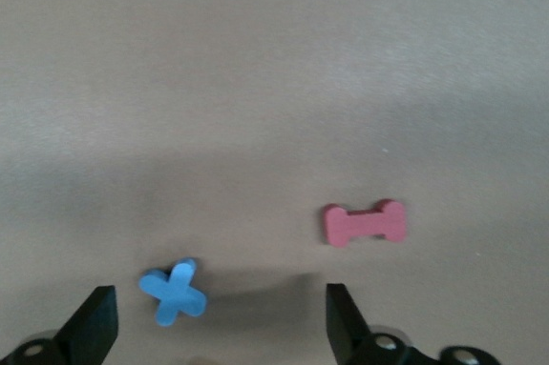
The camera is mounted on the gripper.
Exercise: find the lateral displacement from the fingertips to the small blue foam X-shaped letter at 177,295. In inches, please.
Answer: 0.7 in to the left
